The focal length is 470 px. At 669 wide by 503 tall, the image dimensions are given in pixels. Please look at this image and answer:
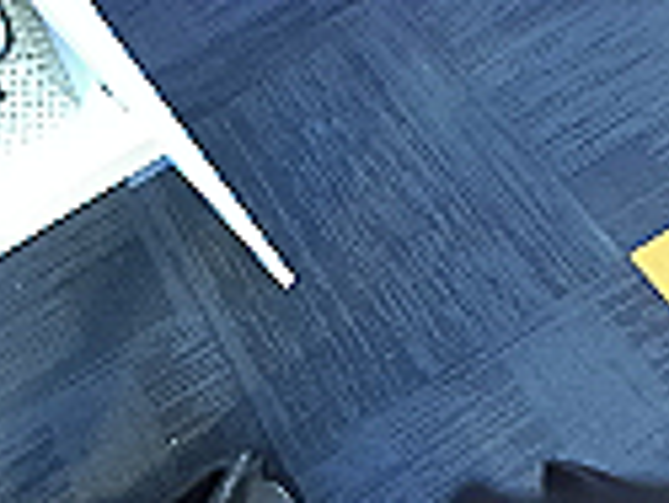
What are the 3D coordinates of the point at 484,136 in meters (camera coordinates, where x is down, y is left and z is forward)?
(-0.202, -0.262, 0.825)

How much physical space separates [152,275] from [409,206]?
46.7 centimetres

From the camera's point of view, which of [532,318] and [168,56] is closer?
[532,318]

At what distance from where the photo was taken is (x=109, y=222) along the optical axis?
0.864 metres

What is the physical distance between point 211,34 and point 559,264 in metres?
0.804

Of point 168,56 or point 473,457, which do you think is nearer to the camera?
point 473,457

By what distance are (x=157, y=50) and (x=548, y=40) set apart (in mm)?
772

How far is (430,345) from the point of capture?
73.1 centimetres

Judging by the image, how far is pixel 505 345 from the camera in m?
0.718

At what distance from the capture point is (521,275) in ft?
2.448

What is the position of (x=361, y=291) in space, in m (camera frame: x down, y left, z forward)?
(0.066, -0.044, 0.770)

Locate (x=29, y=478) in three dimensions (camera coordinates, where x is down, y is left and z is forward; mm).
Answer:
(371, 497, 742)

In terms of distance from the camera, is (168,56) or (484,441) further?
(168,56)

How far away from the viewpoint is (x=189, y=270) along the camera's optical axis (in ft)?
2.680

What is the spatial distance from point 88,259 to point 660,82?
3.477 feet

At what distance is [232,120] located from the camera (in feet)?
2.948

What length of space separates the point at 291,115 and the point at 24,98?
0.446 meters

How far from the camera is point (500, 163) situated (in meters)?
0.806

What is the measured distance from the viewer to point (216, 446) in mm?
724

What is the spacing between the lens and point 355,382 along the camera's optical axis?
2.390ft

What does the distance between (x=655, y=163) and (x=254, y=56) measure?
0.749 meters
